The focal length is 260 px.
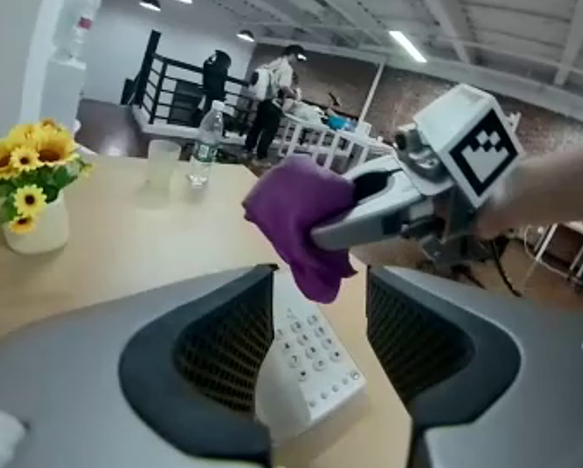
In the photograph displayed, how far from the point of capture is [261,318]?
103mm

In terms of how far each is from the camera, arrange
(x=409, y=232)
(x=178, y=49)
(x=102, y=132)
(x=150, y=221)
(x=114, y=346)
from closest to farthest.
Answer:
(x=114, y=346)
(x=409, y=232)
(x=150, y=221)
(x=102, y=132)
(x=178, y=49)

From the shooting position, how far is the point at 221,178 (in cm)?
78.7

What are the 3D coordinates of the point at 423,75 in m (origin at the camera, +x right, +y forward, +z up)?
(2.529, 3.899, 2.873)

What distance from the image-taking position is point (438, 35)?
9.280ft

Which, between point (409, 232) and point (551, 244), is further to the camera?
point (551, 244)

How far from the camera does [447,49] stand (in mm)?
3316

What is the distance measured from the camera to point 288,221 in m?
0.223

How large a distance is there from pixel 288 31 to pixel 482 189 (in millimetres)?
6064

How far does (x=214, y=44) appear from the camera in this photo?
4.495m

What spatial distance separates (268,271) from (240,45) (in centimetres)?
610.9

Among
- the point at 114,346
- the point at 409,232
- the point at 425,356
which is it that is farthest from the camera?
the point at 409,232

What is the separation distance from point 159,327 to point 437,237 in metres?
0.225

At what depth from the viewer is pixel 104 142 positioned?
7.789ft

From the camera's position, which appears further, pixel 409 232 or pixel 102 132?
pixel 102 132

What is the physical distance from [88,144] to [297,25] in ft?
14.414

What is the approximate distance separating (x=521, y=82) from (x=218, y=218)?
4.934 m

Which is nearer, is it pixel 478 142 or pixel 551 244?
pixel 478 142

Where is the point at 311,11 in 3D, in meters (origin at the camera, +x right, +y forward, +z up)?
(0.298, 3.564, 3.987)

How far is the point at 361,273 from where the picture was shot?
58.8cm

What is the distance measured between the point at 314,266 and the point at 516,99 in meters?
5.120

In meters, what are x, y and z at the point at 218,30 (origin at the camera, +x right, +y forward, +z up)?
(-1.719, 4.354, 4.206)

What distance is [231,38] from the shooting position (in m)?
4.471
